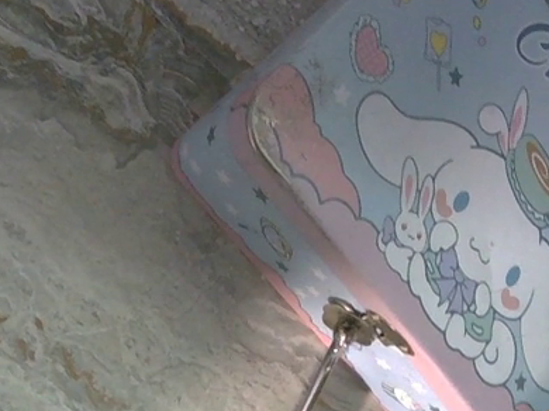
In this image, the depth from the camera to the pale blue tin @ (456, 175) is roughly 182 mm.
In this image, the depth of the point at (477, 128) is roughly 188 mm.
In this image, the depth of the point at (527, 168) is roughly 199 mm.
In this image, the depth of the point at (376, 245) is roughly 165 mm.
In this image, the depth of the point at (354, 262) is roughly 162 mm.
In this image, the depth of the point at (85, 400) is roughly 191 mm.
